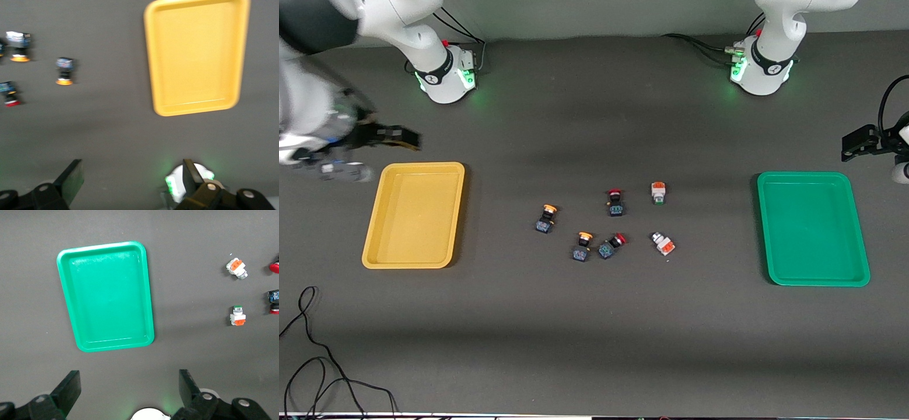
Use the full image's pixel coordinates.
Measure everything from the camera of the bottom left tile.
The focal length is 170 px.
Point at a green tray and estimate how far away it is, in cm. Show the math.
Pixel: (109, 297)
Opposite edges: (100, 245), (112, 349)
Span in pixels = √((112 - 100)² + (349 - 245)²) = 105 px
Real span ≈ 33.0 cm
Distance from the camera = focal length × real span / span in pixels = 170 × 33.0 / 105 = 53.4 cm
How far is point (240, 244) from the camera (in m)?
0.510
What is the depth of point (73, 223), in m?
0.487
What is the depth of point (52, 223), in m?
0.487
